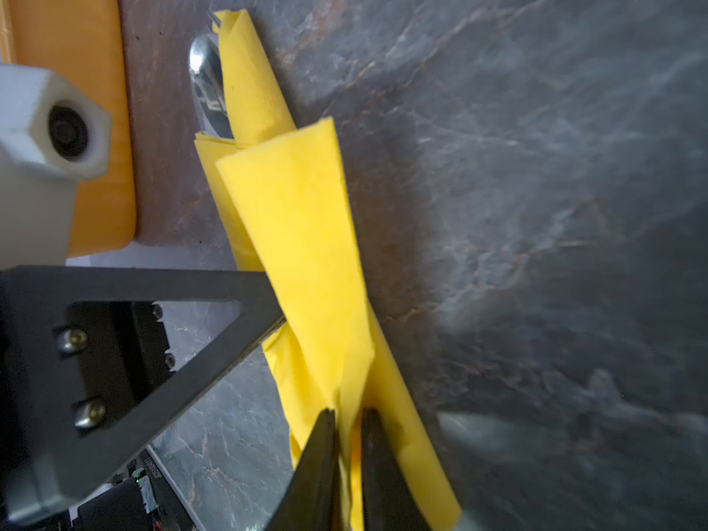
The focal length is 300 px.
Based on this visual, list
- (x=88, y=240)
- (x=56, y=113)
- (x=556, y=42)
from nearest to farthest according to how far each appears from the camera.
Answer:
(x=556, y=42) → (x=56, y=113) → (x=88, y=240)

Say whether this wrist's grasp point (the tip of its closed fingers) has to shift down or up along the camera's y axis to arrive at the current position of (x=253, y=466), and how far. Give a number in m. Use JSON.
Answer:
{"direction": "down", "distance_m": 0.060}

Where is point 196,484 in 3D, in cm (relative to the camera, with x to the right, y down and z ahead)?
(-13.1, 16.9, 24.9)

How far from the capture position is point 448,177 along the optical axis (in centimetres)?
7.8

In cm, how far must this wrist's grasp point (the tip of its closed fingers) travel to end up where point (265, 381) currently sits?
7.0

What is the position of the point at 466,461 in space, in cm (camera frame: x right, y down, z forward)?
(3.1, 5.1, 8.6)

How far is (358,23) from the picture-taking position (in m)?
0.09

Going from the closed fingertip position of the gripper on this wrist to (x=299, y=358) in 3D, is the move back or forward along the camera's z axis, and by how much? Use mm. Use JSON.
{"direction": "forward", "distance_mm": 23}

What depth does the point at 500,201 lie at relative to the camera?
0.07m

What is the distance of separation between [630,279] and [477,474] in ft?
0.20

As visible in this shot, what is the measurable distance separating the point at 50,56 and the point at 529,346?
1.039ft

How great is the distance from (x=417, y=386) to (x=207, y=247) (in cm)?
14.4

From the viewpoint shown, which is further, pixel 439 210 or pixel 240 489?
pixel 240 489

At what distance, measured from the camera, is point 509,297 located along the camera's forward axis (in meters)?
0.07

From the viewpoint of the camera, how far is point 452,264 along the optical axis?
8.0 centimetres

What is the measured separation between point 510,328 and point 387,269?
0.04 metres

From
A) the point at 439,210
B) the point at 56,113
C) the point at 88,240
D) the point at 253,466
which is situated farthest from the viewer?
the point at 88,240

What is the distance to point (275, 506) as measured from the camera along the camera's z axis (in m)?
0.06

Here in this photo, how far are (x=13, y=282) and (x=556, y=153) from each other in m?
0.14

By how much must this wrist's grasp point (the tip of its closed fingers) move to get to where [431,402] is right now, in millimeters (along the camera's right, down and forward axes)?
(26, -9, -5)

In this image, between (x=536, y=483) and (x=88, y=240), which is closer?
(x=536, y=483)

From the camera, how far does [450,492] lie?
9.0 centimetres

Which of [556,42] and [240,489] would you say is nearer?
[556,42]

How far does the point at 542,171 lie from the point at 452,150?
2.1cm

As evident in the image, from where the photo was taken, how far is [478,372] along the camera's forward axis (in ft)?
0.26

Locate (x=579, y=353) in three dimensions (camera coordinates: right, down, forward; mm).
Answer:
(48, 18, 65)

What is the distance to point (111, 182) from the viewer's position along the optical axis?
0.776ft
